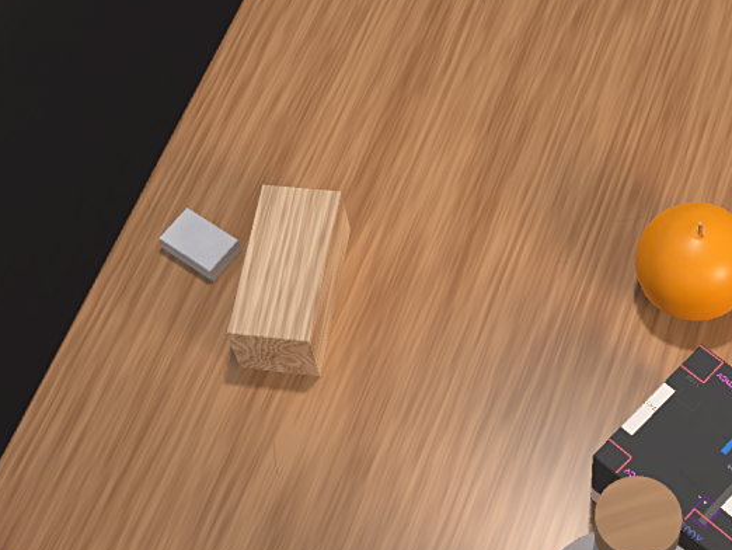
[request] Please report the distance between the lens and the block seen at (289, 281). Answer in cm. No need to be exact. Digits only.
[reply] 88
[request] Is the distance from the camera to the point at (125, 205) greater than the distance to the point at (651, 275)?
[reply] Yes.
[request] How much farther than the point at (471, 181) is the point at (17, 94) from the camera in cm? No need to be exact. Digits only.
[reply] 33
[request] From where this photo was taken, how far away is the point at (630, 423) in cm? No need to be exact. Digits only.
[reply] 79
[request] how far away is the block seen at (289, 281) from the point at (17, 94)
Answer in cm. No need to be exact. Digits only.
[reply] 50
